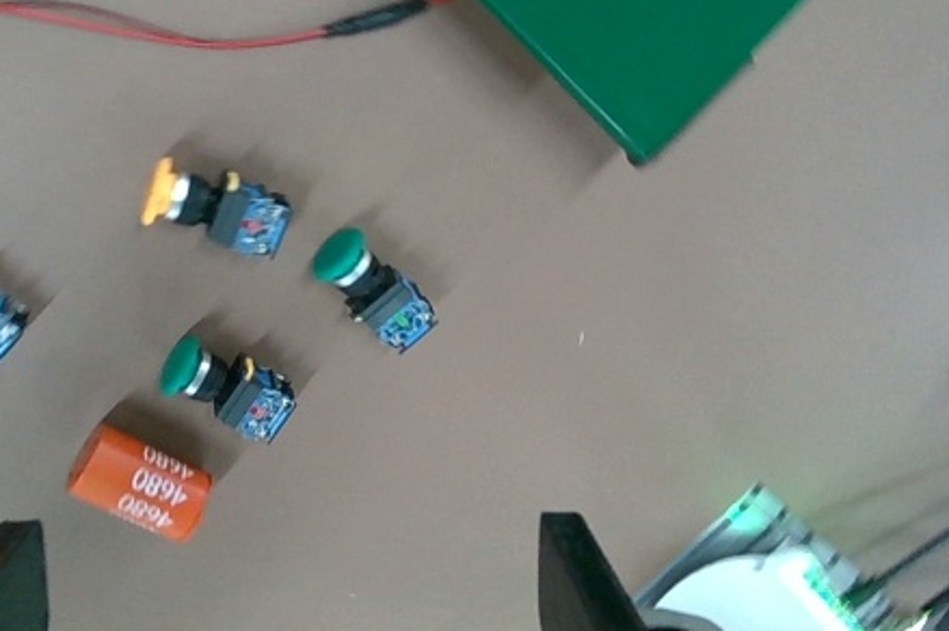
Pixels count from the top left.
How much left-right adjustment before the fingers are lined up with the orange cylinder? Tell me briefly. Best guess: 116 millimeters left.
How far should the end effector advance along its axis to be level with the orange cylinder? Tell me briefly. Looks like 328 millimeters.
